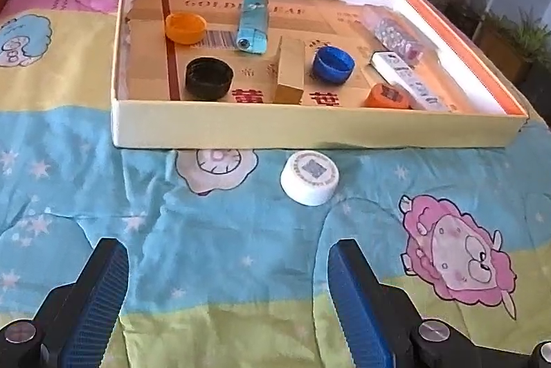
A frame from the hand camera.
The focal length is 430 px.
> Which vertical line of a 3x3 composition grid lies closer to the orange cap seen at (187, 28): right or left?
left
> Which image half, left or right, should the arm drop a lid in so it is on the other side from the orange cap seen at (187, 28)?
right
